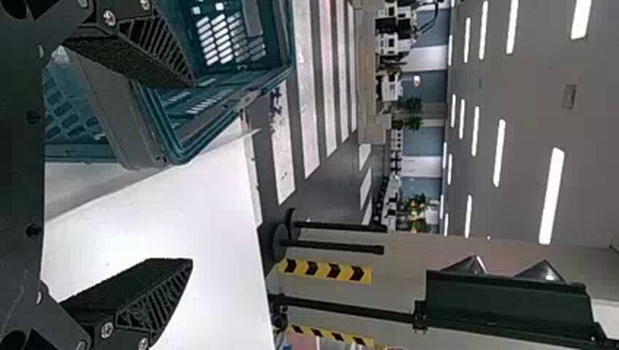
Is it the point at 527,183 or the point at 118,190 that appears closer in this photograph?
the point at 118,190

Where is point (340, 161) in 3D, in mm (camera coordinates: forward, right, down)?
(5154, 507, -202)

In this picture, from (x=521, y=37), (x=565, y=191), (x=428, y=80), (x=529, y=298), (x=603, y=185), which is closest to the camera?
(x=529, y=298)

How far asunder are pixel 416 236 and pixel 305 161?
4.439ft

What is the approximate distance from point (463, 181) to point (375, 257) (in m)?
7.82

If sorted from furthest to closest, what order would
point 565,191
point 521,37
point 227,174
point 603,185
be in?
point 521,37 → point 565,191 → point 603,185 → point 227,174

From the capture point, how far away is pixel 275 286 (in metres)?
2.69

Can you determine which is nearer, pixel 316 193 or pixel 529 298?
pixel 529 298

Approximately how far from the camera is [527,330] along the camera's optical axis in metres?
1.48

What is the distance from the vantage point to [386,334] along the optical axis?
101.33 inches

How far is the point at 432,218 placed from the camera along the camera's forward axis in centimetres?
1408.7

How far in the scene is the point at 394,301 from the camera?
2.48m

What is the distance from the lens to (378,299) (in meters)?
2.52

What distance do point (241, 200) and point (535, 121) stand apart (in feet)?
16.02

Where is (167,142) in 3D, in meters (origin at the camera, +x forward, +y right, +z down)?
(0.219, -0.099, -0.022)

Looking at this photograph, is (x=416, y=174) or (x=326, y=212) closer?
(x=326, y=212)

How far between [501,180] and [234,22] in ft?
20.94

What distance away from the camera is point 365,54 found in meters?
6.81

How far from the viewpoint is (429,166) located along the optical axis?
564.81 inches

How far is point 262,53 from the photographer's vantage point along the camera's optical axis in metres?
0.45

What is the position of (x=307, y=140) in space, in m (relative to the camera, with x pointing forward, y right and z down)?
(3.421, -0.025, -0.354)

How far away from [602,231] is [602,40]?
1.71 metres

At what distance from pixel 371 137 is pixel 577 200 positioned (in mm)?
4010
